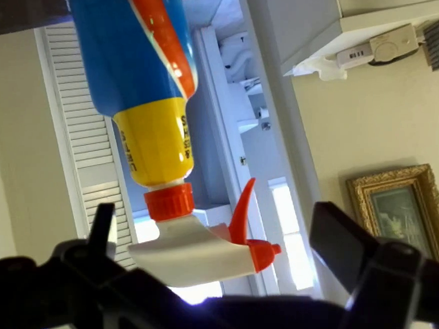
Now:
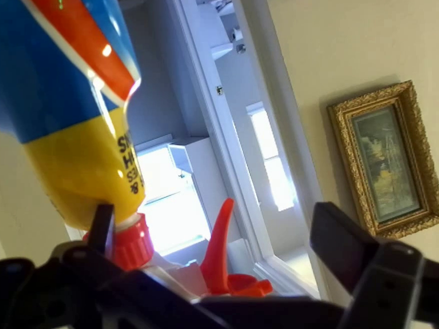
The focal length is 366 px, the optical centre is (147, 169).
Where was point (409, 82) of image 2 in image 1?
[427, 165]
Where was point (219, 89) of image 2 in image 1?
[243, 160]
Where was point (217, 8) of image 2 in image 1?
[246, 88]
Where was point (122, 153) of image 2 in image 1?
[183, 126]
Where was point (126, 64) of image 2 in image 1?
[191, 70]
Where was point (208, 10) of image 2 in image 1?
[237, 89]
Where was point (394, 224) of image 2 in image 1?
hidden
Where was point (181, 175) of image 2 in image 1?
hidden
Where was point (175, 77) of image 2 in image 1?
[201, 146]
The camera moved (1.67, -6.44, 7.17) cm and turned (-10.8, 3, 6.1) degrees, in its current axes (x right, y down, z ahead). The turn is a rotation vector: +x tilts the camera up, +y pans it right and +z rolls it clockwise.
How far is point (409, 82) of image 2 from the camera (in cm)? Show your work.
In image 1: (427, 165)
Lens distortion: small
Without the rotation = (427, 165) rotated by (10.8, -3, -6.1) degrees = (399, 68)
Shift in y = 68 - 82 = -14 px
Pixels from centre = 68 - 169 = -101 px
Depth = (focal length · move down - pixels from centre · move ahead) / shift = (366 · (-6.44) - (-101) · 7.17) / (-14) = (-2357.04 - (-724.17)) / (-14) = -1632.87 / (-14) = 116.6 cm
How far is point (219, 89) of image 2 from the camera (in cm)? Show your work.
In image 1: (243, 160)
Lens distortion: small
Without the rotation = (243, 160) rotated by (10.8, -3, -6.1) degrees = (220, 81)
Shift in y = 81 - 89 = -8 px, too small to triangulate
Depth by eye ≈ 218.8 cm
